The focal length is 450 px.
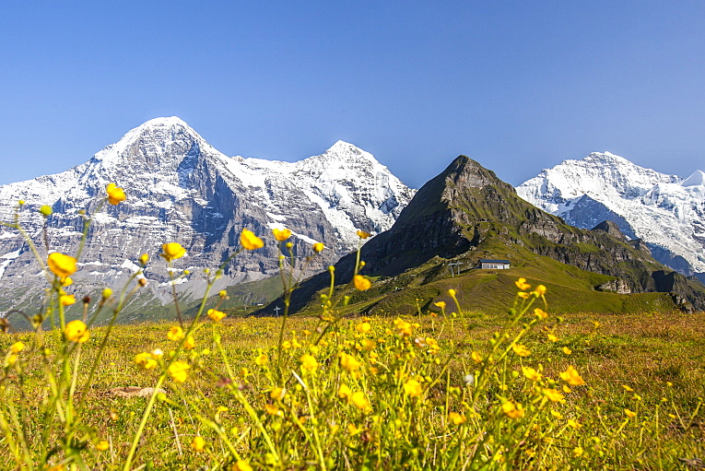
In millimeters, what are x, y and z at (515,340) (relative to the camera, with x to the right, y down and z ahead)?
(994, 647, 2866)

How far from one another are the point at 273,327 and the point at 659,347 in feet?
38.5

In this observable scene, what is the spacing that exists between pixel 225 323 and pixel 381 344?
705 inches

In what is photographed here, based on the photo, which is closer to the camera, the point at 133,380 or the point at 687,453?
the point at 687,453

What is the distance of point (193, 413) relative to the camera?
18.0 ft

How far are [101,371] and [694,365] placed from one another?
11548 mm

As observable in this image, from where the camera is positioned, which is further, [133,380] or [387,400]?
[133,380]

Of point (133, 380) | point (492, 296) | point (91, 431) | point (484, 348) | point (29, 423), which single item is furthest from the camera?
point (492, 296)

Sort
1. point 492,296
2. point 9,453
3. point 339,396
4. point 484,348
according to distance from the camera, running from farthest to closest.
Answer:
point 492,296, point 484,348, point 9,453, point 339,396

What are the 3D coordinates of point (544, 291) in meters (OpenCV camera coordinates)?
(1.36, 0.40, 3.33)

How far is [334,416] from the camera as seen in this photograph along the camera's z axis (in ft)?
10.9

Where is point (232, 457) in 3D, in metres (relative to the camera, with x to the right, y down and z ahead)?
(-0.71, 1.30, 2.66)

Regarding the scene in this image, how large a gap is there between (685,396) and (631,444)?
12.1 feet

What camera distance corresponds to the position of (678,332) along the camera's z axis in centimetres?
1332

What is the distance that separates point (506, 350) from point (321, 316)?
4.05 feet

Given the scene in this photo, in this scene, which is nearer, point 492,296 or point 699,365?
point 699,365

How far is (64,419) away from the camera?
2065mm

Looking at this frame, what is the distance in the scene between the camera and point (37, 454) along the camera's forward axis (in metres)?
3.69

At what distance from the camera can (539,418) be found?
3.56 meters

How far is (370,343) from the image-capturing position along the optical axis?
2802 mm

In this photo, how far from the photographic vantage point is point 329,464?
8.33ft

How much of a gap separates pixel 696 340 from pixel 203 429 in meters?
12.6

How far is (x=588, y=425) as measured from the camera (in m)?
4.73
